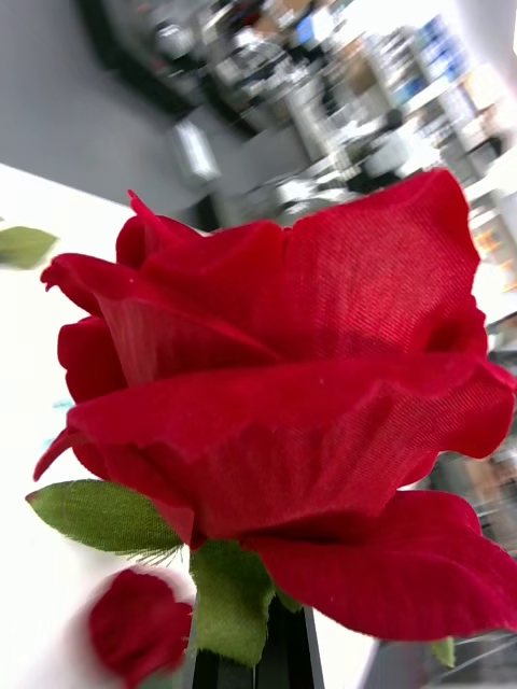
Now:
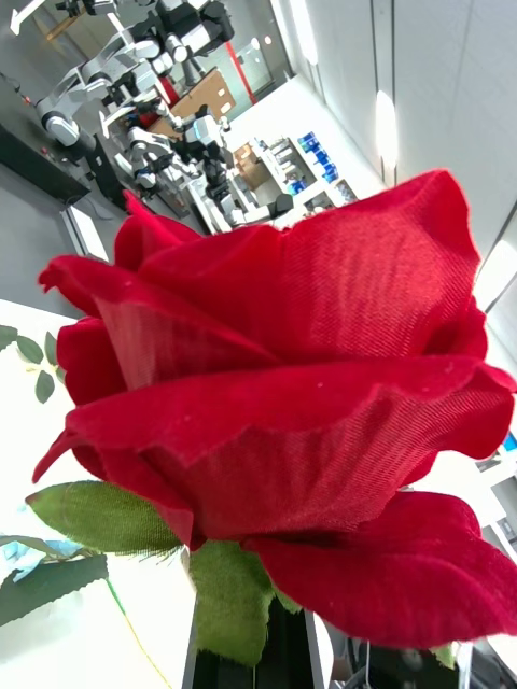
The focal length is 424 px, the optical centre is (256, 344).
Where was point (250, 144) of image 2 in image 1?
[359, 40]
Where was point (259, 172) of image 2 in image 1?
[364, 76]
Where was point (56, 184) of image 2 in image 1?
[166, 103]
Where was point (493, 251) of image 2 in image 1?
out of view
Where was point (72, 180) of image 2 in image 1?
[181, 97]
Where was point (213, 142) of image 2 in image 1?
[320, 44]
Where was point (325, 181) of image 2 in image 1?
[446, 80]
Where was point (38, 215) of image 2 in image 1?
[151, 136]
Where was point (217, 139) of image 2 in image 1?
[324, 40]
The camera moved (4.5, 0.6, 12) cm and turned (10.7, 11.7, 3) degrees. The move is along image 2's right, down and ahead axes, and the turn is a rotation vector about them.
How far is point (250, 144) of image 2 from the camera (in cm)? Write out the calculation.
Same point in image 1: (359, 40)
Lens distortion: too large to triangulate
Depth by eye ~ 586.5 cm
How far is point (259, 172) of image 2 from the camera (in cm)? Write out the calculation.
Same point in image 1: (364, 76)
Lens distortion: small
With the camera's turn undone = (364, 76) rotated by (-10.7, -11.7, -3) degrees = (259, 179)
Parallax in y = 179 - 172 = 7 px, too small to triangulate
Depth by eye ~ 583.7 cm
